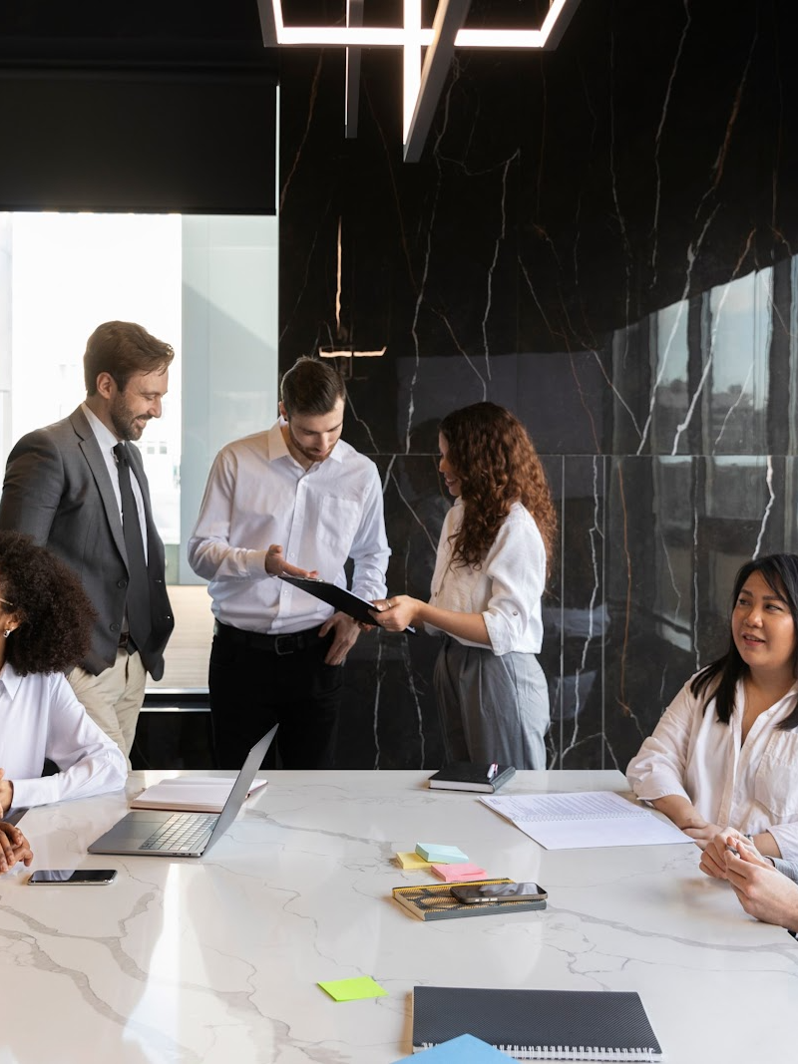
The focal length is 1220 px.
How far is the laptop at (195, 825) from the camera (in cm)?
221.3
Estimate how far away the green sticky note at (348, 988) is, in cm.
156.2
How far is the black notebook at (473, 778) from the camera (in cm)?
267.6
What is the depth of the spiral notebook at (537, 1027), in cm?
145.2
